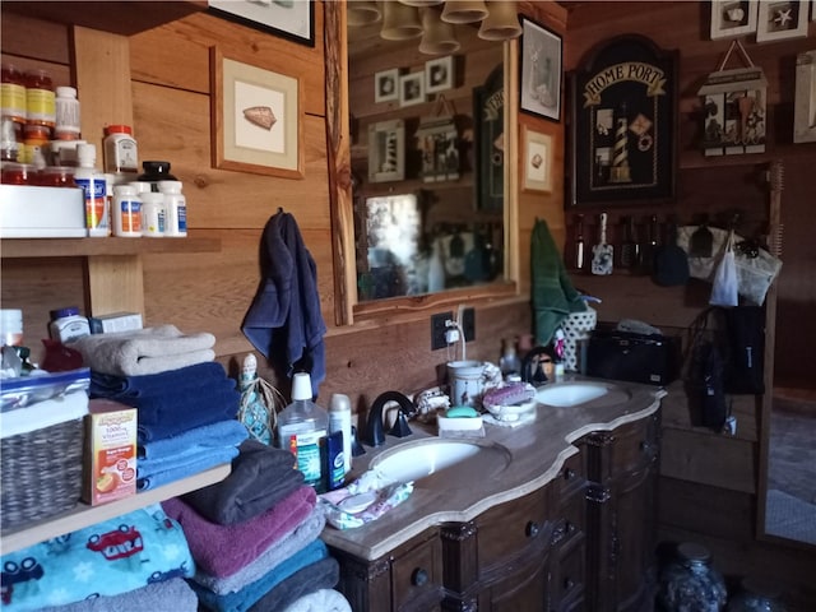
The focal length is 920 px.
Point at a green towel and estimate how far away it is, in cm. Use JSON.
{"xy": [550, 286], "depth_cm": 371.7}
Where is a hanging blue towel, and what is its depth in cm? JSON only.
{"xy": [287, 302], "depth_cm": 247.9}
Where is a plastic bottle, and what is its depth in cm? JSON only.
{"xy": [304, 430], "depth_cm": 237.7}
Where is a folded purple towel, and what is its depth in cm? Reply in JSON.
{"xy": [240, 536], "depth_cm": 197.4}
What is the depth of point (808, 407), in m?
3.963
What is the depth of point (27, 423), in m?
1.672
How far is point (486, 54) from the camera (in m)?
3.548
